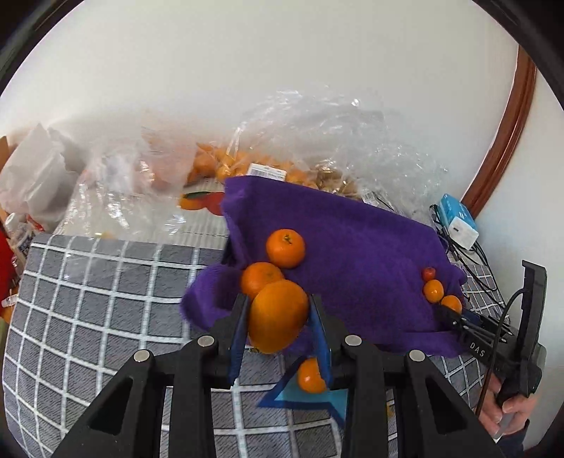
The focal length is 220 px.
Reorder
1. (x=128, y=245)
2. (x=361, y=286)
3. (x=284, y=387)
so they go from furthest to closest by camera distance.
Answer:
(x=361, y=286), (x=128, y=245), (x=284, y=387)

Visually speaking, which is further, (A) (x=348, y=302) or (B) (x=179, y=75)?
(B) (x=179, y=75)

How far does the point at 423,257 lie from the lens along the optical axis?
0.997ft

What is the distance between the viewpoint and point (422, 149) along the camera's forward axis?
0.390 metres

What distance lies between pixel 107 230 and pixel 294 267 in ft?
0.741

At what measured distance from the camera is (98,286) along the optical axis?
163 mm

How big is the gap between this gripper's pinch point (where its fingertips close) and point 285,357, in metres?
0.078

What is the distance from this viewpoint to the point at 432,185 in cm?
34.2

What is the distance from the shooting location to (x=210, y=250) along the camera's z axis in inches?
9.09

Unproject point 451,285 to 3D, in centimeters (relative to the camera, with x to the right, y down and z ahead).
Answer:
(26.0, 6.2, 24.5)

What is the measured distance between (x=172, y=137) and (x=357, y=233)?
32.4 centimetres

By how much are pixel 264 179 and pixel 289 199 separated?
4.5 cm

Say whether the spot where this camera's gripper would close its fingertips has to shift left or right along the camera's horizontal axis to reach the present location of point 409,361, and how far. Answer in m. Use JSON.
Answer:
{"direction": "right", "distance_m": 0.047}

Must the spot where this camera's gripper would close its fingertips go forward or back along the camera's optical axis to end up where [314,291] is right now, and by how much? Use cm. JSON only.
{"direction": "forward", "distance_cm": 9.3}

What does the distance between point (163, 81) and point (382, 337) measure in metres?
0.486

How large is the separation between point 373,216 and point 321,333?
0.275 meters

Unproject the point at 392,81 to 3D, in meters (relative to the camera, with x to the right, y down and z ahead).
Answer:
(0.219, -0.314, 0.285)

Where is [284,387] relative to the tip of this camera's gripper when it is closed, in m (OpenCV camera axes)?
(0.005, 0.086, 0.023)

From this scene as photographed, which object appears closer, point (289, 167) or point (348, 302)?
point (348, 302)

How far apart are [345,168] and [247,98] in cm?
21.1

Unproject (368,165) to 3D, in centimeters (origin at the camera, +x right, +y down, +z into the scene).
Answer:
(16.2, -14.3, 35.1)

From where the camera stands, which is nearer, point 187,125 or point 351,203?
point 351,203

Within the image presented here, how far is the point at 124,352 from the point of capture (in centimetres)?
13.6

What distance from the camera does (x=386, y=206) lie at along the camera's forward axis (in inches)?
13.15

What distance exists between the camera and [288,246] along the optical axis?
0.709 feet

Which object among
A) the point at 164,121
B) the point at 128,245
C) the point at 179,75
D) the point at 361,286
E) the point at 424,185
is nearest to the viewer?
the point at 128,245

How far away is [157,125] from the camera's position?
12.61 inches
